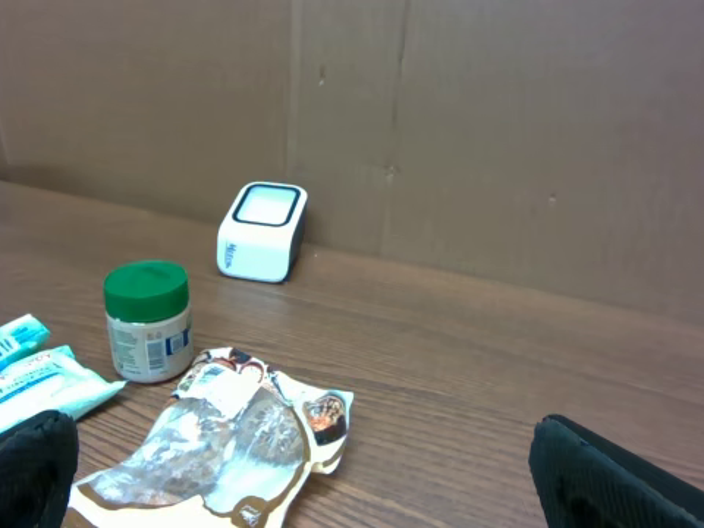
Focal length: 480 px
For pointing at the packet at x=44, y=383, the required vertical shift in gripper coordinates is down.
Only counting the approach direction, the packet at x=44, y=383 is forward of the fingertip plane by 20.4 cm.
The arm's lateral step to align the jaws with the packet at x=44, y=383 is 19.2 cm to the left.
